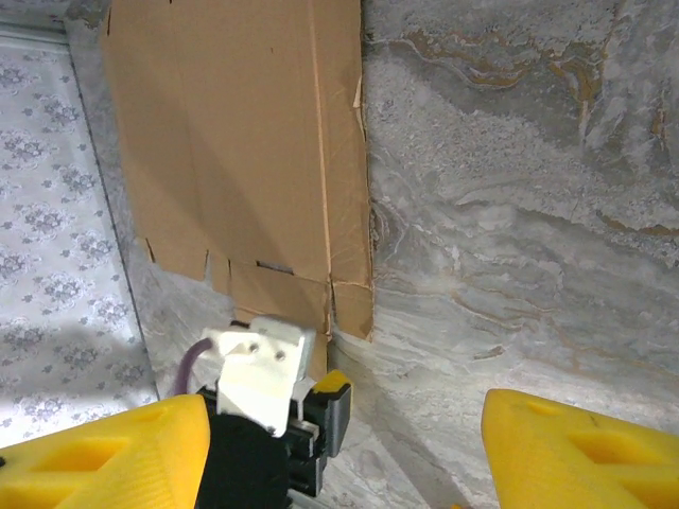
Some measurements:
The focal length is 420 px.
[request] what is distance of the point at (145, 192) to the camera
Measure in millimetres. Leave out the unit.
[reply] 590
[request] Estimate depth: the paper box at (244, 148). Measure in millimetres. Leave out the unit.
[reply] 412
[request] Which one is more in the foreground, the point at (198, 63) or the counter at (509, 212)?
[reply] counter at (509, 212)
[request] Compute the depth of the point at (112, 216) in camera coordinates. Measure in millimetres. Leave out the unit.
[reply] 734
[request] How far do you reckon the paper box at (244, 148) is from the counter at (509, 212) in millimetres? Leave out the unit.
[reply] 269
